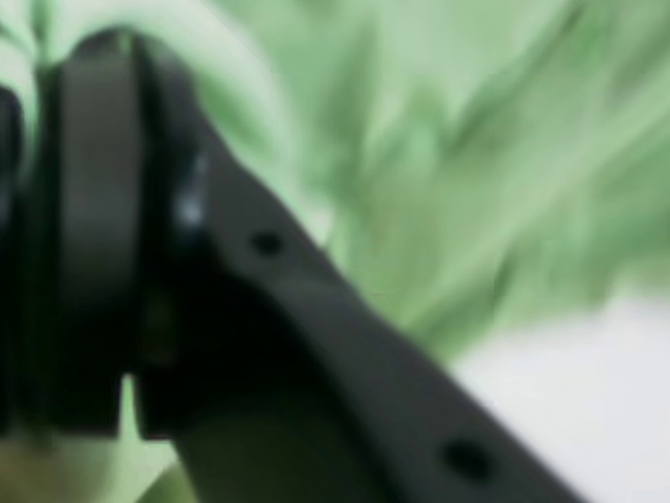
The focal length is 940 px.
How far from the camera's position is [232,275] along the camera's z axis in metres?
0.09

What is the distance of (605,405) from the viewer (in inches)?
14.50

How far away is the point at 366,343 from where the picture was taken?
0.256 ft

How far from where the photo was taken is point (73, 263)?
3.54 inches

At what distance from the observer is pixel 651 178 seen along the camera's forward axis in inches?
13.72

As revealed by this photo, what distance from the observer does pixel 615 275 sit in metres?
0.36

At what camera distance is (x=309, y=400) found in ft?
0.25

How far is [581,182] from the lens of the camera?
0.35 metres
